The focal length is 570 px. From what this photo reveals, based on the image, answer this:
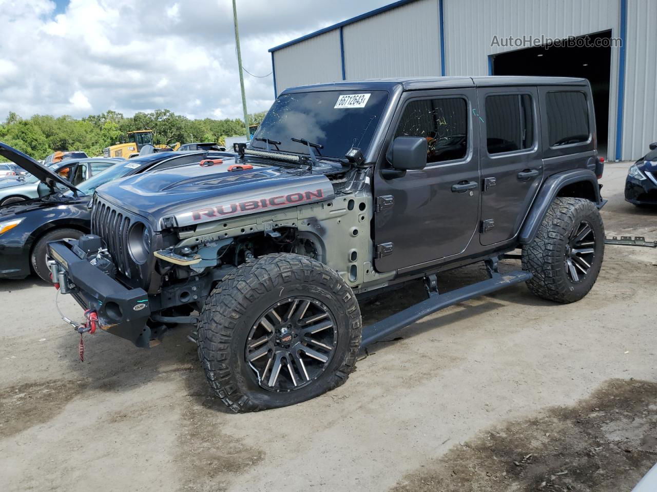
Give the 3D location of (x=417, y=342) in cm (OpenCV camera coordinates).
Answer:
(73, 79, 468)

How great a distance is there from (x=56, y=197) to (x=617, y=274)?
6.73 m

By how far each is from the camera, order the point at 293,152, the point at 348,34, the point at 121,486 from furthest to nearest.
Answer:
the point at 348,34 → the point at 293,152 → the point at 121,486

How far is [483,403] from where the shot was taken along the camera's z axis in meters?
3.61

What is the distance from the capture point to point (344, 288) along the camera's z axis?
3699 mm

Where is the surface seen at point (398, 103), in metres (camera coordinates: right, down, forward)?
(0.50, -1.03, 4.11)

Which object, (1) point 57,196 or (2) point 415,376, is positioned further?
(1) point 57,196

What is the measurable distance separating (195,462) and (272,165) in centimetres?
223

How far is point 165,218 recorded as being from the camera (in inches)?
128

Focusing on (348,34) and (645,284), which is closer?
(645,284)

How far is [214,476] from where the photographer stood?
2969 mm

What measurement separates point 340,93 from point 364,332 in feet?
6.17

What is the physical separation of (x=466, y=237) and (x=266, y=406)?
2143 millimetres

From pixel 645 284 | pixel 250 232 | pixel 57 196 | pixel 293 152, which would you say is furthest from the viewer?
pixel 57 196

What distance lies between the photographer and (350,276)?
407 cm

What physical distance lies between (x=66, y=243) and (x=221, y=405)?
179 centimetres

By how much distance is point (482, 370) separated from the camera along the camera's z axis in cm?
409

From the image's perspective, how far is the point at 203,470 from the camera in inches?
119

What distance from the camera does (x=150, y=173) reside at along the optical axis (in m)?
4.39

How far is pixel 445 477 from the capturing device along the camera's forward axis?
2.88 meters

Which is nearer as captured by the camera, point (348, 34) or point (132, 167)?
point (132, 167)

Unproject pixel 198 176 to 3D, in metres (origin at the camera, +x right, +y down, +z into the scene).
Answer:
(-0.91, -0.49, 3.99)

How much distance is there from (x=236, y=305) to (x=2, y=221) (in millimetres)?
4760
